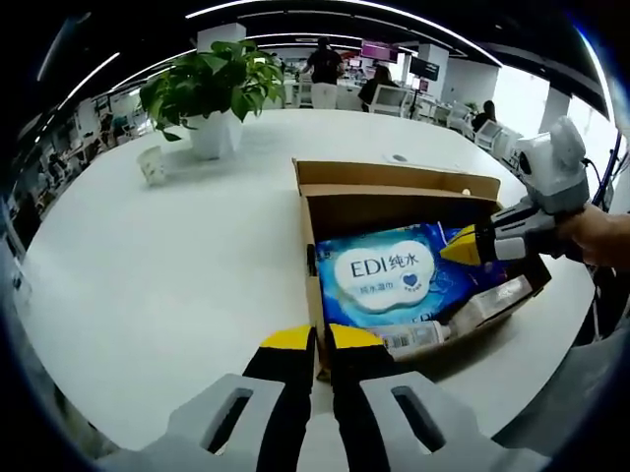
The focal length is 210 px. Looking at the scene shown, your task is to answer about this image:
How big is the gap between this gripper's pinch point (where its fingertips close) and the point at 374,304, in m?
0.084

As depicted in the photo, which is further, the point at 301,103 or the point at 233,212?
the point at 301,103

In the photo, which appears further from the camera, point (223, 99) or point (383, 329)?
point (223, 99)

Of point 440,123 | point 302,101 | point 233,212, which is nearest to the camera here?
point 233,212

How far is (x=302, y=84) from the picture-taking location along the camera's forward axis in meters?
2.328

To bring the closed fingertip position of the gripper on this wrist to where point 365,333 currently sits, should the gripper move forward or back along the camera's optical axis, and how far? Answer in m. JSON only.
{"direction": "back", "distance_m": 0.030}

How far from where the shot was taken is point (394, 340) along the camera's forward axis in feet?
0.498

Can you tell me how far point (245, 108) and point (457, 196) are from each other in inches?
15.19

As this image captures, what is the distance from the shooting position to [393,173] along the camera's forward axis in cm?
35.6

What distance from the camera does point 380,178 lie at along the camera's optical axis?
0.356m

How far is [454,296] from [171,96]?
21.93 inches

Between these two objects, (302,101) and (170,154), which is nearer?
(170,154)

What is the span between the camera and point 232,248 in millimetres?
262

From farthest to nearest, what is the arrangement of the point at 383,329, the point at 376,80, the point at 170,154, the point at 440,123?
the point at 440,123 > the point at 376,80 > the point at 170,154 > the point at 383,329

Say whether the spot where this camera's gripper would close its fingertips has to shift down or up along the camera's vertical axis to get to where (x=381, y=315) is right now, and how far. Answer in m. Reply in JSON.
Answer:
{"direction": "down", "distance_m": 0.027}

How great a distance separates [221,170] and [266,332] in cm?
37.0

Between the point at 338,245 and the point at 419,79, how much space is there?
4.122 metres

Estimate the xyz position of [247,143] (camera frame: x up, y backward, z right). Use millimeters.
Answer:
(261, -532, -215)

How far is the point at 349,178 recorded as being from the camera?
348mm

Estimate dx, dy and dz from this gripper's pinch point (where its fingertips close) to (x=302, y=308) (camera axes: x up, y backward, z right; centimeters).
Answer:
(-2.9, -8.6, -1.8)

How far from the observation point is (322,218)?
217 mm

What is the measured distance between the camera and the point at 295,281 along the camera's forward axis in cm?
23.4

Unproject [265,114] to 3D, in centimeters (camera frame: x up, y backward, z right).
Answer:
(53.5, -80.0, -25.5)

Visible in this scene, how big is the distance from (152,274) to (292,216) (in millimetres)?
233

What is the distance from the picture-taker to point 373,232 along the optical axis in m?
0.234

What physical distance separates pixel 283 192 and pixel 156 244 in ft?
0.792

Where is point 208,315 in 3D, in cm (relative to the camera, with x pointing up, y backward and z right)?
(-9.0, -19.2, -12.6)
